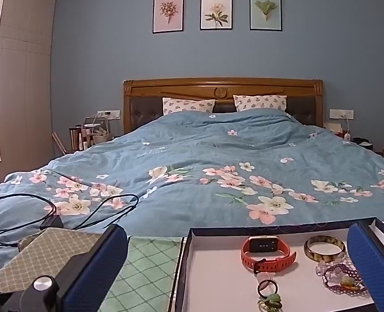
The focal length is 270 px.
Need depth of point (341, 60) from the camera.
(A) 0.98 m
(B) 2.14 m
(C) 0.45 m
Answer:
B
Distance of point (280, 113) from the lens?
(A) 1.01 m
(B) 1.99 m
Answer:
B
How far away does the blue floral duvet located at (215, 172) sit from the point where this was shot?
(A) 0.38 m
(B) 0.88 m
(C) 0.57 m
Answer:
B
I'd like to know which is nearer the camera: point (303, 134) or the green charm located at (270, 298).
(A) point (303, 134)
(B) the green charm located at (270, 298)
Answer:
B
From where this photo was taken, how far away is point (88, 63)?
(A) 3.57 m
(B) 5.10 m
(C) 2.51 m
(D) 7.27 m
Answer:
C
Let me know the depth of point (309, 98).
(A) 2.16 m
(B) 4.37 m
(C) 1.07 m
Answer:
A
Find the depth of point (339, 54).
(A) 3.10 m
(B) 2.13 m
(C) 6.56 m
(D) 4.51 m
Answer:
B
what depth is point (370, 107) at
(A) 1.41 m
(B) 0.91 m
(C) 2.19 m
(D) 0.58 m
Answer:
C
